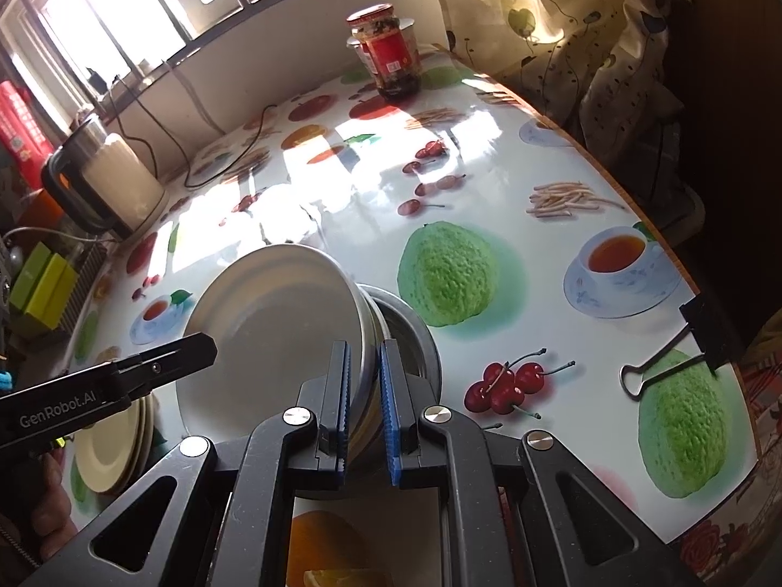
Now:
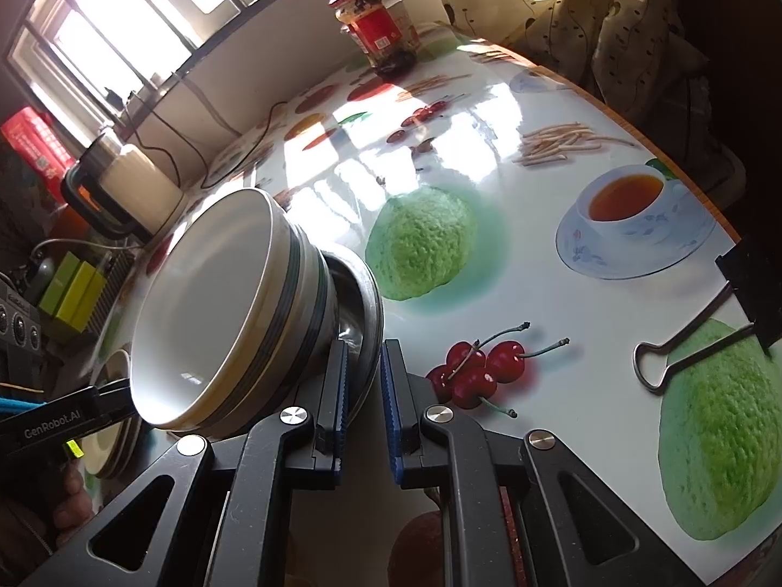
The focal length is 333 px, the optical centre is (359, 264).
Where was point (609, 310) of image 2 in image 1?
[602, 341]
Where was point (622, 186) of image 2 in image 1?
[614, 244]
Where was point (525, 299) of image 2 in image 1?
[541, 331]
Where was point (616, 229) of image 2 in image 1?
[608, 279]
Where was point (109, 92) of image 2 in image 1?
[92, 73]
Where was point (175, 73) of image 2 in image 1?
[165, 62]
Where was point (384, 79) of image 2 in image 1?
[387, 101]
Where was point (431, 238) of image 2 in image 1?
[460, 273]
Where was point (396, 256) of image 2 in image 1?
[429, 287]
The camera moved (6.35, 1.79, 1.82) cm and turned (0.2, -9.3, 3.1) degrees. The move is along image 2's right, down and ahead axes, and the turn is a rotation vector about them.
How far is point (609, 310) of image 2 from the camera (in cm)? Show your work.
Same point in image 1: (602, 341)
Lens distortion: too large to triangulate
Estimated depth ~ 11.0 cm
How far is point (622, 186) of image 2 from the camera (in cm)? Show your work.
Same point in image 1: (614, 244)
Lens distortion: too large to triangulate
Estimated depth ~ 13.3 cm
